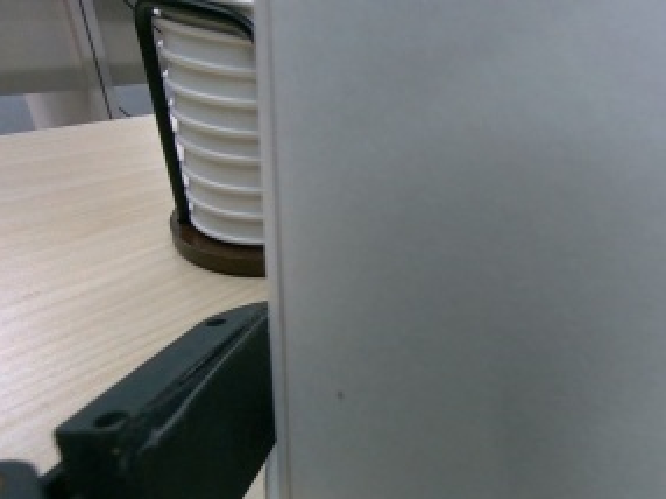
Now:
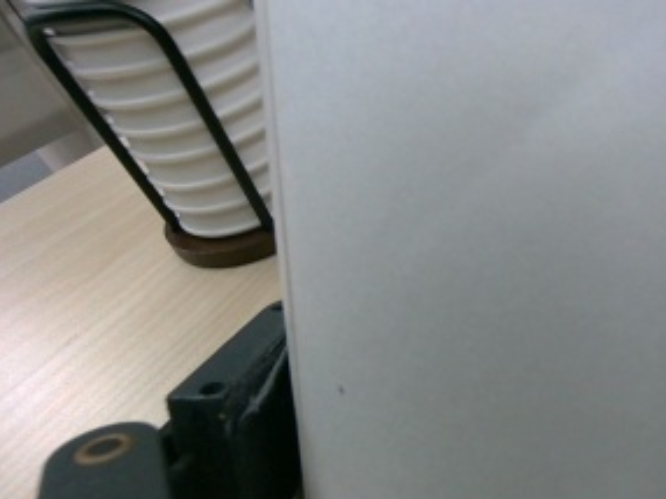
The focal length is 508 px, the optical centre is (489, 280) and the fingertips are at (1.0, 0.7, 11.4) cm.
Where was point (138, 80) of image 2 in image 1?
[220, 79]
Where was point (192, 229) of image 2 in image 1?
[201, 226]
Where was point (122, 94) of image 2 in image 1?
[198, 86]
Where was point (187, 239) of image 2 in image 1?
[192, 233]
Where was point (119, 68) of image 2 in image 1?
[208, 64]
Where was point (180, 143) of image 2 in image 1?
[232, 146]
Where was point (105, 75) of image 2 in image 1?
[191, 65]
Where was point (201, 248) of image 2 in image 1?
[204, 246]
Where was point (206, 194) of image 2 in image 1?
[233, 199]
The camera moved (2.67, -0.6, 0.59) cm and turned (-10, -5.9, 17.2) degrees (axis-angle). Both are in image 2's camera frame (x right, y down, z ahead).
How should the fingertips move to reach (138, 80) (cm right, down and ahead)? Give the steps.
Match in image 1: (220, 79)
Lens distortion: small
With the camera's turn undone = (220, 79) rotated by (10, 5.9, -17.2) degrees = (206, 70)
Parallax in x = 206 - 138 = 68 px
Pixels from centre = 206 - 489 = -283 px
Depth = (focal length * move right - pixels from centre * move ahead) / parallax = (508 * 2.67 - (-283) * 0.59) / 68 = (1356.36 - (-166.97)) / 68 = 1523.33 / 68 = 22.4 cm
Right of the camera: about -15.6 cm
Down from the camera: about -9.0 cm
Offset = (right, down, depth) - fingertips = (-15.6, -9.0, 22.4) - (1.0, 0.7, 11.4) = (-16.6, -9.7, 11.0) cm
If I closed now, would that point be between the fingertips? no
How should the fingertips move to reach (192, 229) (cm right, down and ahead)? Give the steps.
Match in image 1: (201, 226)
Lens distortion: small
With the camera's turn undone = (201, 226) rotated by (10, 5.9, -17.2) degrees = (246, 219)
Parallax in x = 246 - 192 = 54 px
Pixels from centre = 246 - 489 = -243 px
Depth = (focal length * move right - pixels from centre * move ahead) / parallax = (508 * 2.67 - (-243) * 0.59) / 54 = (1356.36 - (-143.37)) / 54 = 1499.73 / 54 = 27.8 cm
Right of the camera = (x - centre x) * depth / focal length = (192 - 489) * 27.8 / 508 = -16.3 cm
Down from the camera = (y - centre y) * depth / focal length = (229 - 280) * 27.8 / 508 = -2.8 cm
Offset = (right, down, depth) - fingertips = (-16.3, -2.8, 27.8) - (1.0, 0.7, 11.4) = (-17.3, -3.5, 16.4) cm
If I closed now, would that point be between the fingertips? no
